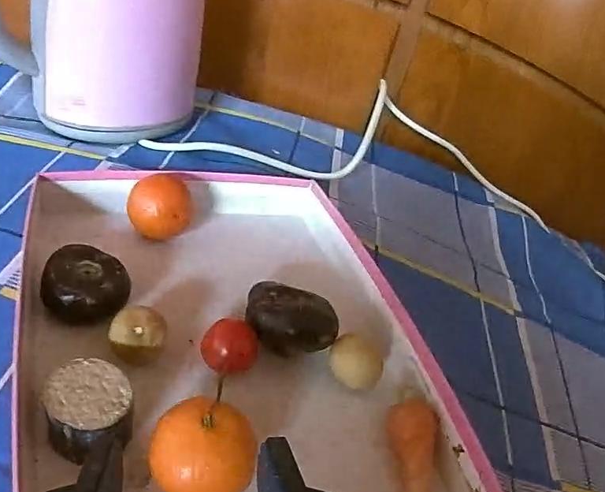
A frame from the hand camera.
### Please determine whether the point at 257,324 is closer to the camera than the point at 403,240. True or false?
true

### Quick one: the point at 375,469 or the point at 502,10, which is farther out from the camera?
the point at 502,10

### Find the real distance, not the image one, between the point at 147,25 and the point at 583,490.
around 44.2 cm

